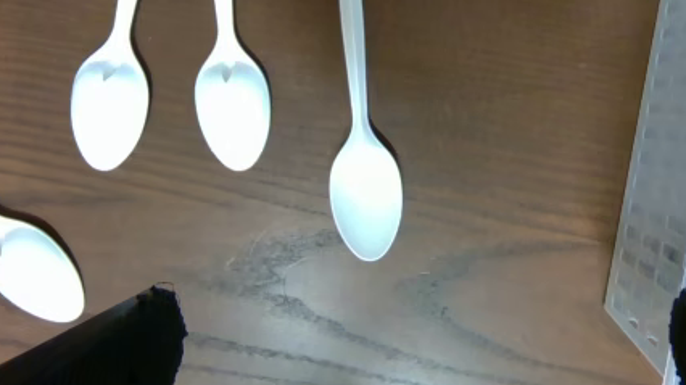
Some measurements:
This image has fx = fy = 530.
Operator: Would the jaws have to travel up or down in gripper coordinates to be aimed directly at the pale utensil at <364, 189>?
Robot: Down.
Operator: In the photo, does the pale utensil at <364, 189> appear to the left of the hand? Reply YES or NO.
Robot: YES.
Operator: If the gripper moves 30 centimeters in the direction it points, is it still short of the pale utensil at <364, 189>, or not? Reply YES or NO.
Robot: NO.
